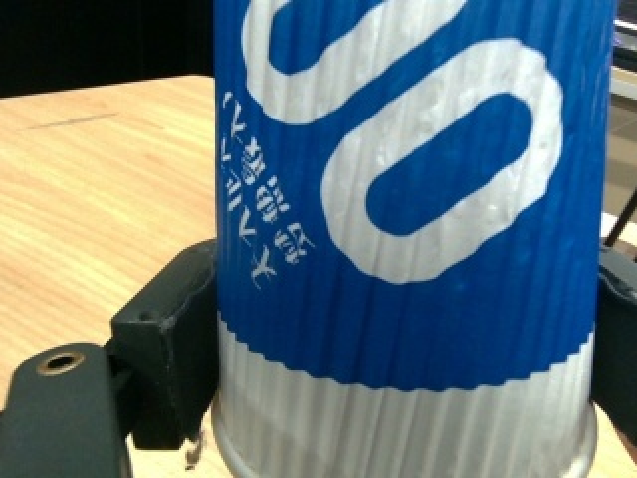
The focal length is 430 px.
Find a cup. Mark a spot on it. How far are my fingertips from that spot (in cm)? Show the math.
Where the fingertips would meet: pixel (391, 263), depth ≈ 11.2 cm
Cup: pixel (413, 112), depth ≈ 5.2 cm
Forward = object depth - fingertip depth = 5.2 - 11.2 = -6.0 cm
Right of the fingertips ≈ -0.2 cm
Down from the fingertips ≈ -2.2 cm
Straight-line distance = √(forward² + right² + down²) = √((-6.0)² + (-0.2)² + (-2.2)²) = 6.4 cm
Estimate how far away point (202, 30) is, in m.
1.244
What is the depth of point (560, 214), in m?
0.057
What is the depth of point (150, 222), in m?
0.270
